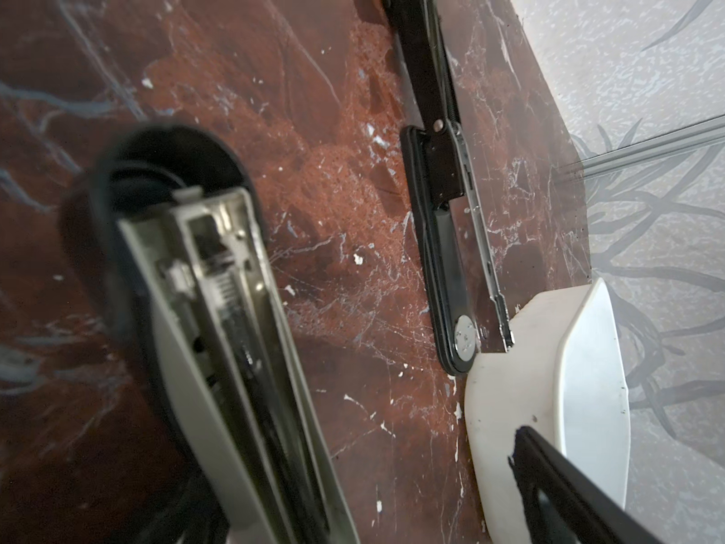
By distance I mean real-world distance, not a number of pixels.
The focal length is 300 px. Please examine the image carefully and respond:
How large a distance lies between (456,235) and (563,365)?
0.315 ft

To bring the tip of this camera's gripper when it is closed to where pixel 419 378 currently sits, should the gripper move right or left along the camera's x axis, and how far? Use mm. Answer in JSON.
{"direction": "right", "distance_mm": 31}

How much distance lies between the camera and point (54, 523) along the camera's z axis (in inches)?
3.12

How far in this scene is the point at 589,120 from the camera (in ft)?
1.999

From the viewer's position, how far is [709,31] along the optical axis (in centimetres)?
43.6

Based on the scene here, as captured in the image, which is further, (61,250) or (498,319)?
(498,319)

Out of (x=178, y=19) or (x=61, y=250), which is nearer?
(x=61, y=250)

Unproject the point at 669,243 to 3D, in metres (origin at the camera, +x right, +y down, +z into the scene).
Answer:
(0.619, -0.053, 0.582)

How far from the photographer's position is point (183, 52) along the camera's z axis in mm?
112

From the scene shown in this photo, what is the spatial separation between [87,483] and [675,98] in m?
0.874

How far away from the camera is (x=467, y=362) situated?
20.6cm

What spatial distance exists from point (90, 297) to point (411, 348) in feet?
0.471

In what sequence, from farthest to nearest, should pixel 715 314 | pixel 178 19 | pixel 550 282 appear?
pixel 715 314 > pixel 550 282 > pixel 178 19

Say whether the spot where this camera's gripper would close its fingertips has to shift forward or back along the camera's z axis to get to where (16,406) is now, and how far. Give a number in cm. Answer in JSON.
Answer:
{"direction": "back", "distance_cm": 1.7}

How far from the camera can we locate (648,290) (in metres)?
0.588

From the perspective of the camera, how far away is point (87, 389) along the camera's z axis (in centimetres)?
8.6

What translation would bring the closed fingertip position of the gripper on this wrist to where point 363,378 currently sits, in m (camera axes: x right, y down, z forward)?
(-0.003, -0.001, 0.058)

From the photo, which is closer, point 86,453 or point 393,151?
point 86,453

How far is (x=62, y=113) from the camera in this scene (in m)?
0.089

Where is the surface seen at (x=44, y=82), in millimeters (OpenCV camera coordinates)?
(-86, -48, 87)

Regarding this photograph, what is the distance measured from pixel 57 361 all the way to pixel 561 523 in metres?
0.135

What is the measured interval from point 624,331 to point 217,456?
2.561ft

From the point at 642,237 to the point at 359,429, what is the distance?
768mm

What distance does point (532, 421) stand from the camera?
0.166m

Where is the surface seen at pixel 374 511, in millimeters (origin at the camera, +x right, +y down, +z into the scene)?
(6, 108, 148)

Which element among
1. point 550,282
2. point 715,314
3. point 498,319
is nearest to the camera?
point 498,319

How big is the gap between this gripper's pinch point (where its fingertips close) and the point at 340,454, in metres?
0.053
